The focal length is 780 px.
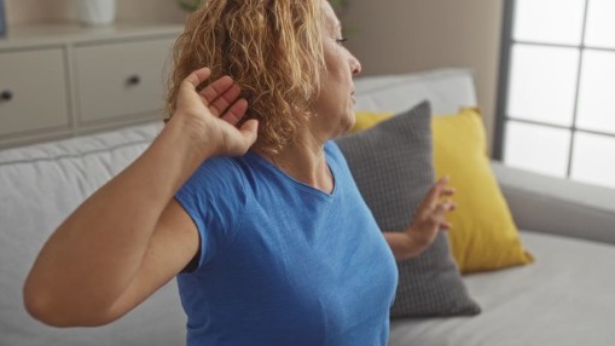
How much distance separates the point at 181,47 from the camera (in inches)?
42.6

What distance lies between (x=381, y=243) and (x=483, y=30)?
226 cm

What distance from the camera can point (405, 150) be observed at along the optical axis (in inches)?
72.7

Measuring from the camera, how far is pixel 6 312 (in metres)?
1.31

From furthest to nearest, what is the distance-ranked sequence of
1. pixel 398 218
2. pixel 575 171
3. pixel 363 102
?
1. pixel 575 171
2. pixel 363 102
3. pixel 398 218

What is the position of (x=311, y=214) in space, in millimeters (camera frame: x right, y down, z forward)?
(5, 57, 1078)

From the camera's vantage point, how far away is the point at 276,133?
104 centimetres

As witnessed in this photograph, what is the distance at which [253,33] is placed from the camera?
3.32ft

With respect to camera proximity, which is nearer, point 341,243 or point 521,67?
point 341,243

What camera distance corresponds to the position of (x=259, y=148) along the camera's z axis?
1.05 meters

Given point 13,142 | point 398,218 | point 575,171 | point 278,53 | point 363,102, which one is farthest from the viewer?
point 575,171

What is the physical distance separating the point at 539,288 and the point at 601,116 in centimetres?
147

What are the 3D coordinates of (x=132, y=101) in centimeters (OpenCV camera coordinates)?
(-69, -28, 310)

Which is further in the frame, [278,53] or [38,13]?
[38,13]

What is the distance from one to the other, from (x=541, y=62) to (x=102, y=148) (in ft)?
7.30

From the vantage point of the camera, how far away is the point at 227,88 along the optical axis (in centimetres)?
97

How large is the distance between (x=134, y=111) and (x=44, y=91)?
424mm

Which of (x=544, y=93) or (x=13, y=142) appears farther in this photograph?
(x=544, y=93)

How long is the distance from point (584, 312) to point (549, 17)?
1.78 metres

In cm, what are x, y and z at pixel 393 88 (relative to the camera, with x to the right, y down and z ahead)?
(25, -25, 230)

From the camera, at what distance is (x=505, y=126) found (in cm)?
342

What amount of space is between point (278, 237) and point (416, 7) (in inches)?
107

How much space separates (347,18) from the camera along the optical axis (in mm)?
3874
